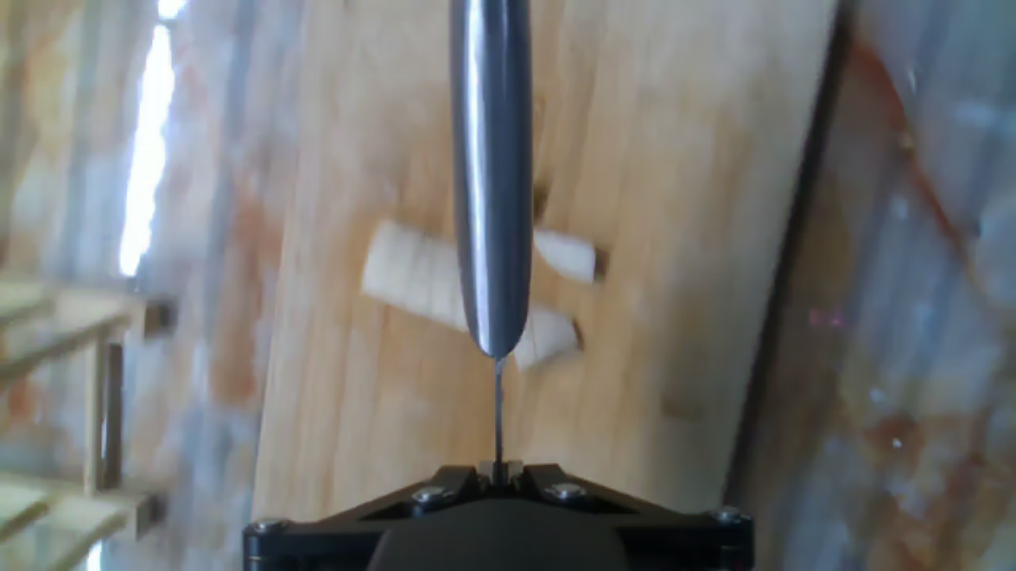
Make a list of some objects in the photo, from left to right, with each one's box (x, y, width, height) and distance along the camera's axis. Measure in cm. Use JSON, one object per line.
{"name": "wooden rack", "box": [0, 274, 171, 297], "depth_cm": 38.1}
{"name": "wooden cutting board", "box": [254, 0, 578, 519], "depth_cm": 32.6}
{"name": "white food piece", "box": [362, 220, 216, 150], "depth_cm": 33.2}
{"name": "white food piece", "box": [533, 230, 62, 54], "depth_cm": 33.4}

